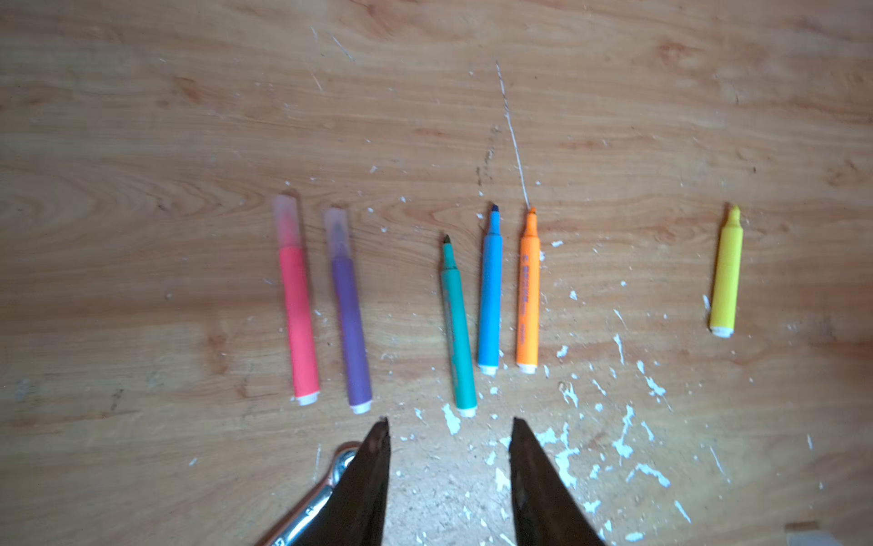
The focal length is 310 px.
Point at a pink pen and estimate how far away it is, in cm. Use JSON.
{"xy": [304, 366], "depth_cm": 20.1}
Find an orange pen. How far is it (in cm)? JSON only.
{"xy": [529, 258], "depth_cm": 24.5}
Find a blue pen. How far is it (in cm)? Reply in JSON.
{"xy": [492, 253], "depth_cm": 24.0}
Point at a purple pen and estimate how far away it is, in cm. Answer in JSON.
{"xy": [334, 214], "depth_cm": 22.6}
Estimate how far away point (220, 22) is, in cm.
24.4
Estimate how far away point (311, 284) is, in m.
0.223
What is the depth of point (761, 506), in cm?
25.8
